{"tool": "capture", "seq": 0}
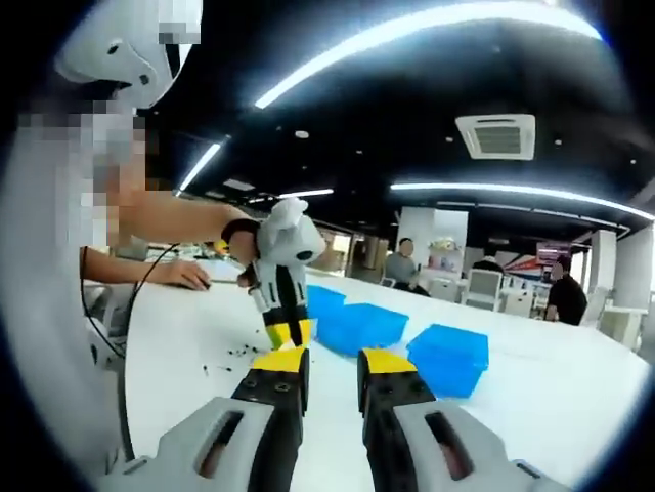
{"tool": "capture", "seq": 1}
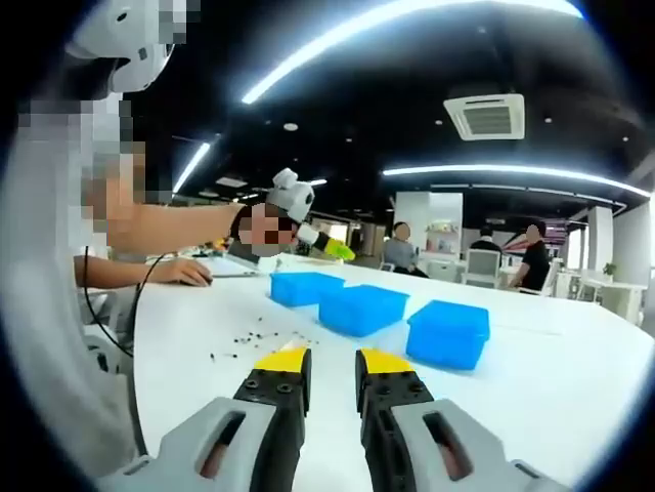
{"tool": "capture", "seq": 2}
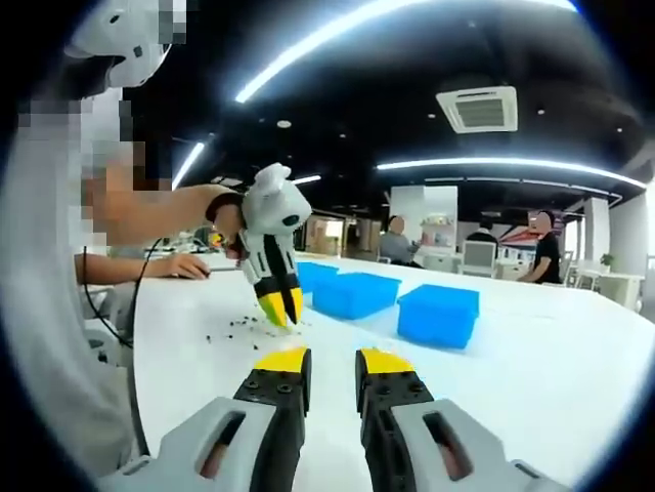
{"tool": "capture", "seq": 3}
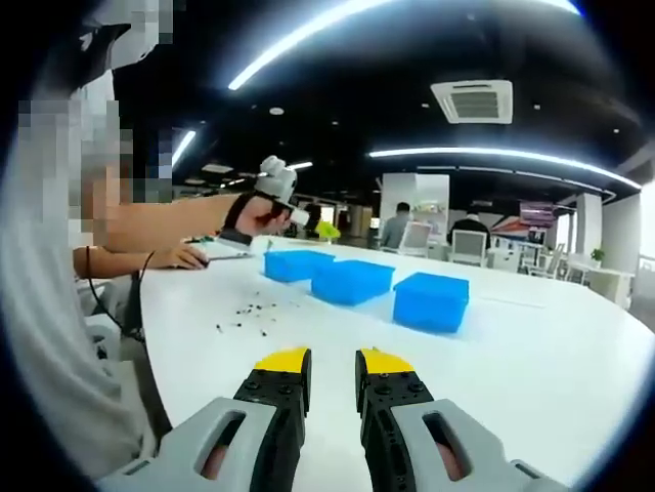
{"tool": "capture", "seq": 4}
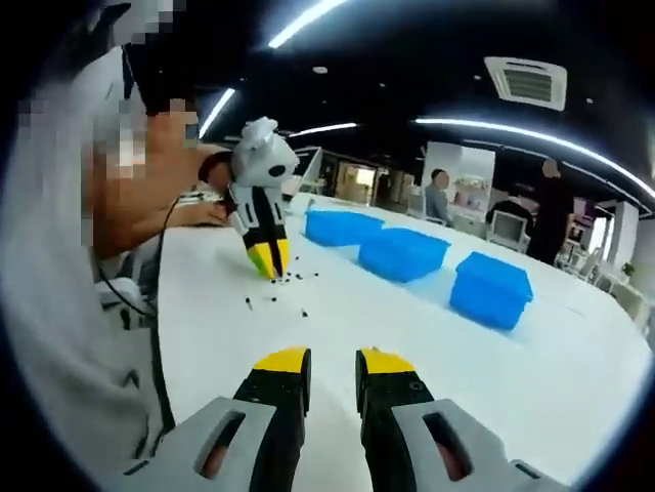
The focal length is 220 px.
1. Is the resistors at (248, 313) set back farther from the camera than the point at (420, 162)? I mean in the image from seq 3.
No.
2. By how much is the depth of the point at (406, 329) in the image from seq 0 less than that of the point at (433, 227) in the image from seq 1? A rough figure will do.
131 in.
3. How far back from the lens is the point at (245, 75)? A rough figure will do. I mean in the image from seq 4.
101 in.
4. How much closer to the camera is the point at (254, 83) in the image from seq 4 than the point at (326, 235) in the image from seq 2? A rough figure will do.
80 in.
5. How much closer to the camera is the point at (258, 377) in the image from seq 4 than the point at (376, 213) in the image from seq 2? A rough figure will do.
184 in.
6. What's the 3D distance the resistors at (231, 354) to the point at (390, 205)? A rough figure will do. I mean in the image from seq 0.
202 in.
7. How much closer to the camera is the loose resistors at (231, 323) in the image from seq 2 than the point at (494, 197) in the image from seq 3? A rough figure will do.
139 in.
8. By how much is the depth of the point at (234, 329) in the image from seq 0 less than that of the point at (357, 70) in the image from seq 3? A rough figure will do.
58 in.
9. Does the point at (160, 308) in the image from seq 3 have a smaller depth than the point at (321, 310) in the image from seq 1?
Yes.
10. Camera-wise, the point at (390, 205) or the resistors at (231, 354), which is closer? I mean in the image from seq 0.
The resistors at (231, 354).
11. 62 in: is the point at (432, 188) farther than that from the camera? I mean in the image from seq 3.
Yes.
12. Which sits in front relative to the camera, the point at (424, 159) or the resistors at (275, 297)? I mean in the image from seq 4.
The resistors at (275, 297).
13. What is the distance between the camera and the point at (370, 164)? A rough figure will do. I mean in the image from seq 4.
181 in.
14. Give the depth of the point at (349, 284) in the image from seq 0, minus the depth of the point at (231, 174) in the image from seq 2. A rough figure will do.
-145 in.
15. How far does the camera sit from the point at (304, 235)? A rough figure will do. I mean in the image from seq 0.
10 in.
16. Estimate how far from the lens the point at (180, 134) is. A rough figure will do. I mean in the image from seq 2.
113 in.
